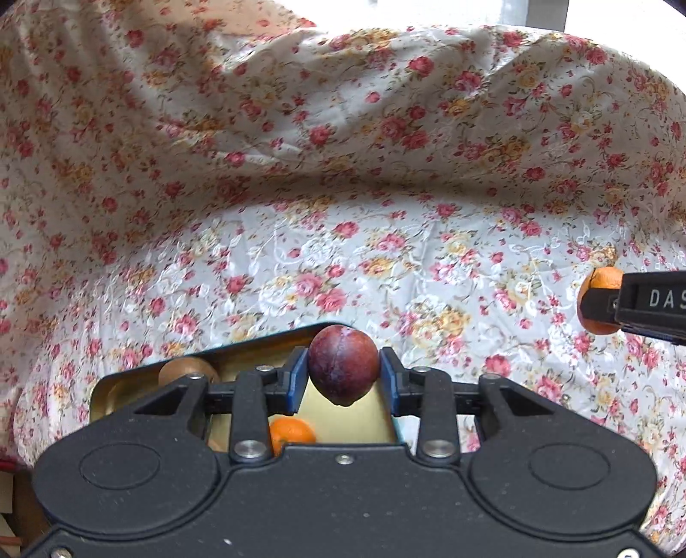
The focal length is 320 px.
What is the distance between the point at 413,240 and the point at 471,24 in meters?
0.262

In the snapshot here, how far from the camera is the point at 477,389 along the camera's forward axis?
0.310 feet

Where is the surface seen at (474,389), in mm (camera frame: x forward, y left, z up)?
(95, -42, -36)

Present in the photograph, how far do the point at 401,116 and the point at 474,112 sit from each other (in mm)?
81

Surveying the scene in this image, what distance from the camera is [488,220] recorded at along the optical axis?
34.7 centimetres

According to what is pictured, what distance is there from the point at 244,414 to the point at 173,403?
0.096ft

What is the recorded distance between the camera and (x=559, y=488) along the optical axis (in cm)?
4.1

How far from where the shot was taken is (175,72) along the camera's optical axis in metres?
0.296

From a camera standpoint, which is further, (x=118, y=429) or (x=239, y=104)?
(x=239, y=104)

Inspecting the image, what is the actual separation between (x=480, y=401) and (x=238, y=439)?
7.2 centimetres

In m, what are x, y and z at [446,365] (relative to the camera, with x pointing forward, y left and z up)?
(0.272, -0.091, -0.077)

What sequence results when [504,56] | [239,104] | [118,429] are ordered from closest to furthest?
[118,429], [504,56], [239,104]

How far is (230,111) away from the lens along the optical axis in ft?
1.069

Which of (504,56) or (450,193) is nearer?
(504,56)

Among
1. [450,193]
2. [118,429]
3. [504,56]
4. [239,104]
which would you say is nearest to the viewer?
[118,429]

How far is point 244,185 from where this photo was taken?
0.413 m

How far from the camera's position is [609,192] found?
0.305 meters

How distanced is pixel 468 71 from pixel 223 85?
0.897 ft

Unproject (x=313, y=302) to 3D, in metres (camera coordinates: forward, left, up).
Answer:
(0.319, 0.033, -0.023)

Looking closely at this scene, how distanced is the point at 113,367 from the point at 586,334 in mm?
535

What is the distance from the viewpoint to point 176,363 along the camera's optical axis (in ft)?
0.827

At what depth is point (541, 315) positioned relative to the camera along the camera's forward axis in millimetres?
281
